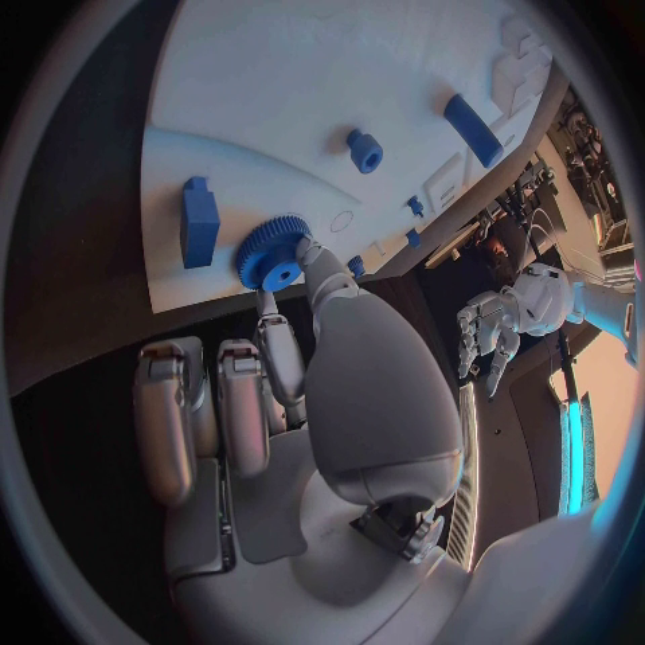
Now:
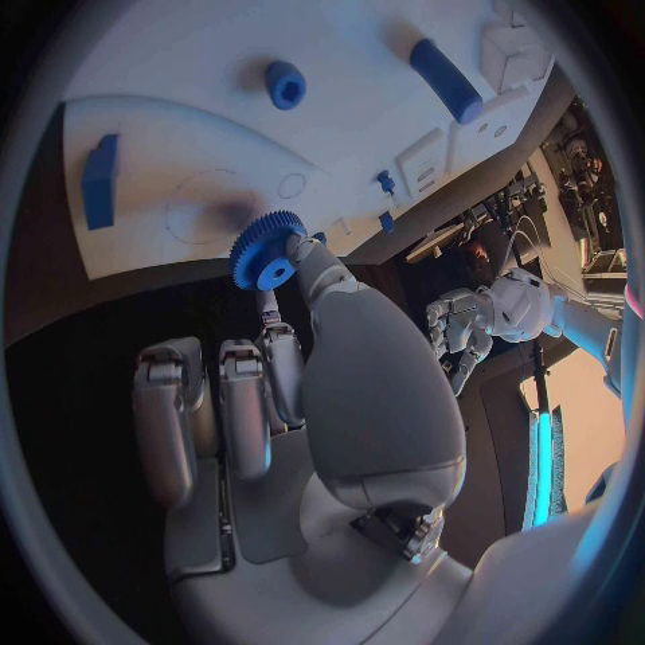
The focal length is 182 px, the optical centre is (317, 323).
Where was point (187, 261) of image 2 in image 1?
[244, 292]
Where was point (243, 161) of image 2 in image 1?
[308, 204]
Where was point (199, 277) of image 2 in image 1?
[250, 306]
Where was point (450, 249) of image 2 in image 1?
[468, 249]
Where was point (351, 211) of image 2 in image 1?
[384, 234]
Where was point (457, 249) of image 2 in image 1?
[475, 248]
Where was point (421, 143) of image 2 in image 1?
[444, 168]
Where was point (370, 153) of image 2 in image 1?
[404, 185]
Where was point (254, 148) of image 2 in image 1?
[318, 193]
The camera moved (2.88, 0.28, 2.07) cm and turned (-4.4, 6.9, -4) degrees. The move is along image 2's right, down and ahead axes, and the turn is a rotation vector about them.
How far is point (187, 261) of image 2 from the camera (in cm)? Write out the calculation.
Match in image 1: (244, 292)
Lens distortion: too large to triangulate
Estimated depth ≈ 13.7 cm
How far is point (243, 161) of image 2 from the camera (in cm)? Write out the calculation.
Match in image 1: (308, 204)
Lens distortion: too large to triangulate
Estimated depth ≈ 8.6 cm
